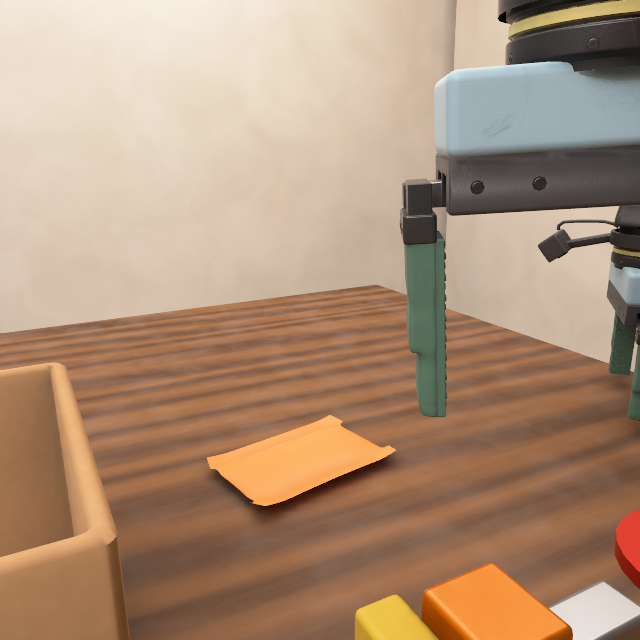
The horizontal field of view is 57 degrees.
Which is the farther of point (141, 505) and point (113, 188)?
point (113, 188)

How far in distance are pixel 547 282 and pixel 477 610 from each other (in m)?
2.793

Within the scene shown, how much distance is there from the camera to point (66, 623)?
176 millimetres

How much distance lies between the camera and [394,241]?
10.830ft

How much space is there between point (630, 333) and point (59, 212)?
7.813 feet

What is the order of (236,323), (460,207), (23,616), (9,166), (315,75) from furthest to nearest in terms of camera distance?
(315,75) > (9,166) > (236,323) > (460,207) > (23,616)

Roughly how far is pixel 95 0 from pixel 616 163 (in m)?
2.678

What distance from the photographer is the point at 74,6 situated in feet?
7.655

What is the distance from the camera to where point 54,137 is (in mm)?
2409

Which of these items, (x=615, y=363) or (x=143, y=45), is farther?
(x=143, y=45)

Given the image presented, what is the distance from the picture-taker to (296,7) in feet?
8.987

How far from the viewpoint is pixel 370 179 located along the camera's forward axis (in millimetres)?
3136

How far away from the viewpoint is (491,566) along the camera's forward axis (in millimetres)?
225

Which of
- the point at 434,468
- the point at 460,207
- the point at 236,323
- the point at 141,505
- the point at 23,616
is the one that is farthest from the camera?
the point at 236,323

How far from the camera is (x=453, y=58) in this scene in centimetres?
319.7

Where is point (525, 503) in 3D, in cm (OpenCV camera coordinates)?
(15.1, 13.5, 43.4)

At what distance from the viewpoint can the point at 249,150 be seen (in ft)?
9.174

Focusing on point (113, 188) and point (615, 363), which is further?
point (113, 188)

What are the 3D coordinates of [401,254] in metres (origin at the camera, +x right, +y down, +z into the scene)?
(0.461, -0.370, 3.344)

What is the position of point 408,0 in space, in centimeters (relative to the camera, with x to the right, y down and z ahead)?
(44.8, -161.6, 299.3)

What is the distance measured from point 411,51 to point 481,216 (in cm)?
92.9

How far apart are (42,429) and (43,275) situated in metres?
2.424

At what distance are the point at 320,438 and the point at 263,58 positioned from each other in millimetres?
2585
